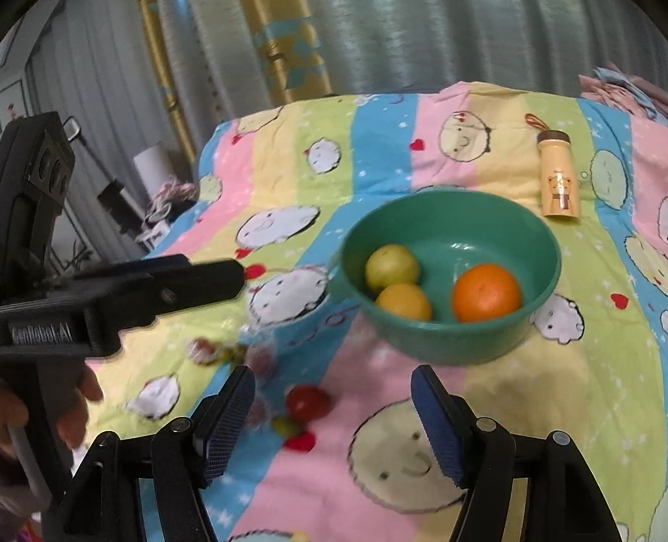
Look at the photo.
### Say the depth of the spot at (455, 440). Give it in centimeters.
Looks like 6.5 cm.

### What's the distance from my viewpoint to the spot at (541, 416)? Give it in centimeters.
Somewhere near 15.0 cm.

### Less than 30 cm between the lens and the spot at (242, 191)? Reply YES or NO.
NO.

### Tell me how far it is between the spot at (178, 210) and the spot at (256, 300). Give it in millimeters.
They're about 603 mm apart.

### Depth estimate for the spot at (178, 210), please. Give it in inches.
I'd estimate 29.9 in.

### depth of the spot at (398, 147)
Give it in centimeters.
Roughly 46.6 cm from the viewpoint.

